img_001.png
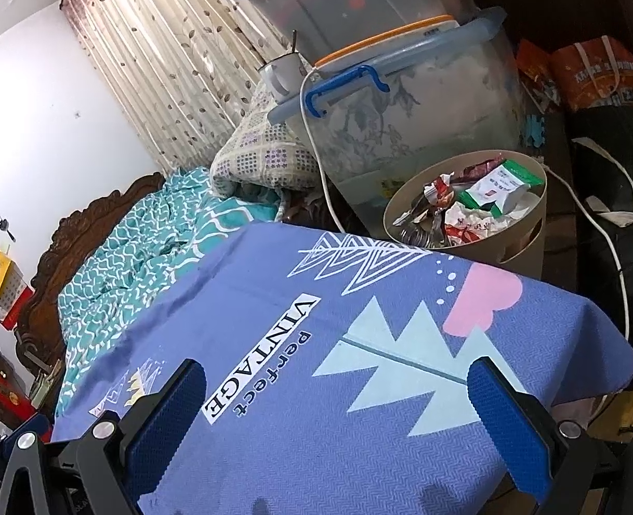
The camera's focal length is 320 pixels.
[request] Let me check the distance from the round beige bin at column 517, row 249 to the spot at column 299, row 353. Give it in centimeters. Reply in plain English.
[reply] Measured point to point, the round beige bin at column 517, row 249 and the spot at column 299, row 353 are 24.7 cm apart.
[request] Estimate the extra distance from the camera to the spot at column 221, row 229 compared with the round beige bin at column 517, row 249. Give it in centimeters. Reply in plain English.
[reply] Seen from the camera, the spot at column 221, row 229 lies further off than the round beige bin at column 517, row 249 by about 53.6 cm.
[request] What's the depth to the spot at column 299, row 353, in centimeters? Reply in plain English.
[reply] The camera sees the spot at column 299, row 353 at a depth of 28.4 cm.
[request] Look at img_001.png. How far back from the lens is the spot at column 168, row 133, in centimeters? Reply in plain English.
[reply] The distance between the camera and the spot at column 168, row 133 comes out to 205.0 cm.
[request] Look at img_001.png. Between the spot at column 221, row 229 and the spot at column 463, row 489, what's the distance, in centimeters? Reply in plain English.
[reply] The spot at column 463, row 489 lies at a distance from the spot at column 221, row 229 of about 79.9 cm.
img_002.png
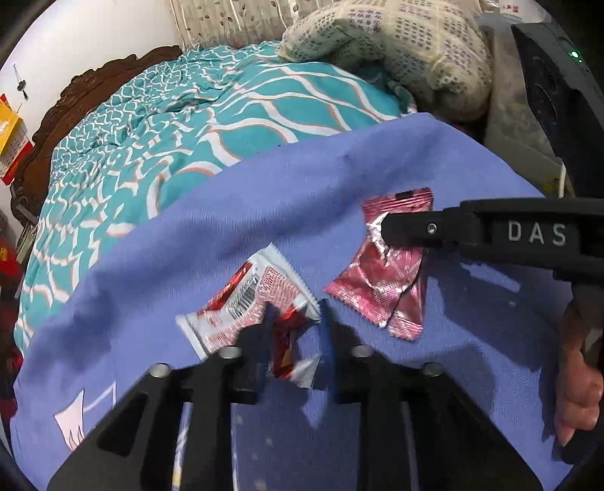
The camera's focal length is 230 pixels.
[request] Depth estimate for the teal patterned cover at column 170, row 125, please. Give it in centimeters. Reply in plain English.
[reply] Seen from the camera, the teal patterned cover at column 170, row 125 lies at a depth of 47.5 cm.
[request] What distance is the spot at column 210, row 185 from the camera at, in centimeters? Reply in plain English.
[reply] Relative to the camera, the spot at column 210, row 185 sits at a depth of 18.1 cm.
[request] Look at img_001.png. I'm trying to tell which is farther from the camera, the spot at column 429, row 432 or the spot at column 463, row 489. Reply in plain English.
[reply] Between the spot at column 463, row 489 and the spot at column 429, row 432, the one that lies farther from the camera is the spot at column 429, row 432.
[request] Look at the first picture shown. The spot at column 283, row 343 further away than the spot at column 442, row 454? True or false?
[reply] true
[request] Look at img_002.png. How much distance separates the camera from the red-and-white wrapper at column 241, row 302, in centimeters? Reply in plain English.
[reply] The range from the camera to the red-and-white wrapper at column 241, row 302 is 12.9 cm.
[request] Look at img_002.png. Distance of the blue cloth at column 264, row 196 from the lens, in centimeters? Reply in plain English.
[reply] The distance from the camera to the blue cloth at column 264, row 196 is 16.4 cm.
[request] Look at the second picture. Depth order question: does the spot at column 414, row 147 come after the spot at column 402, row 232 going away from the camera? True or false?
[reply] true
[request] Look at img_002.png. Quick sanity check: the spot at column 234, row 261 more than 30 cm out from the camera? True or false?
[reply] false
